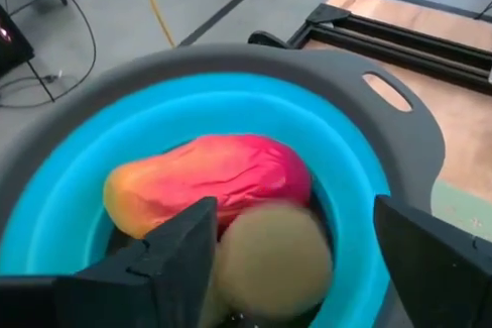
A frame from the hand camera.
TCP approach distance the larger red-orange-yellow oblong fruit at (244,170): 6.6 centimetres.
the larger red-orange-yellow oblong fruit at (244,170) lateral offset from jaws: 2.1 centimetres left.
